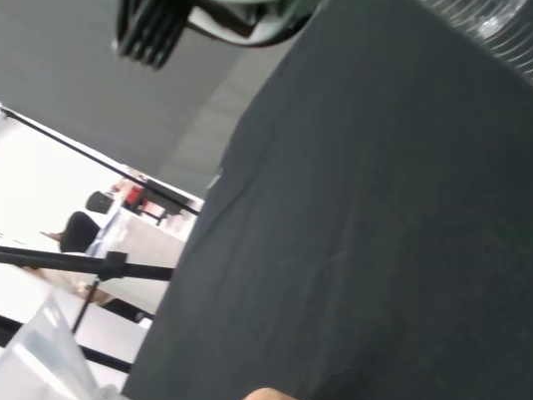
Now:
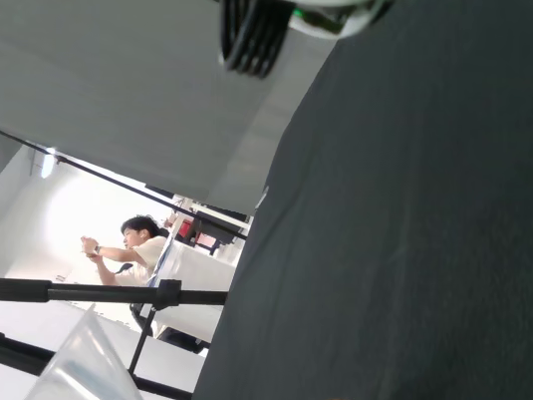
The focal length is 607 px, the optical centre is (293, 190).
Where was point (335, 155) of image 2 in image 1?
[289, 149]
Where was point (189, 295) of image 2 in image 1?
[135, 269]
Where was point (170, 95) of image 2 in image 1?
[130, 64]
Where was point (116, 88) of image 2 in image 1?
[74, 51]
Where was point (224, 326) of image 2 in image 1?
[168, 302]
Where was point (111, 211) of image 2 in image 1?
[57, 171]
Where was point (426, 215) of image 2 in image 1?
[366, 225]
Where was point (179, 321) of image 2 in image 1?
[123, 291]
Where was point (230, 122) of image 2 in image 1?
[189, 97]
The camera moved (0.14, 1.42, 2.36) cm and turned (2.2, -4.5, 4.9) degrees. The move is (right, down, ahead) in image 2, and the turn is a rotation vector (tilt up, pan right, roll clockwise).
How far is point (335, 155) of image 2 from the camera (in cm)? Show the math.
In image 1: (289, 149)
Lens distortion: small
With the camera's turn undone = (289, 149) rotated by (-2.2, 4.5, -4.9) degrees = (334, 171)
Parallax in y = 171 − 155 = 16 px
Pixels from centre = 171 − 190 = -19 px
Depth = (focal length × move down − pixels from centre × move ahead) / parallax = (607 × 1.42 − (-19) × 2.36) / 16 = (861.94 − (-44.84)) / 16 = 906.78 / 16 = 56.7 cm
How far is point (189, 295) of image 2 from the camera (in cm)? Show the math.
In image 1: (135, 269)
Lens distortion: small
With the camera's turn undone = (135, 269) rotated by (-2.2, 4.5, -4.9) degrees = (192, 302)
Parallax in y = 302 − 295 = 7 px, too small to triangulate
Depth by eye ≈ 83.0 cm
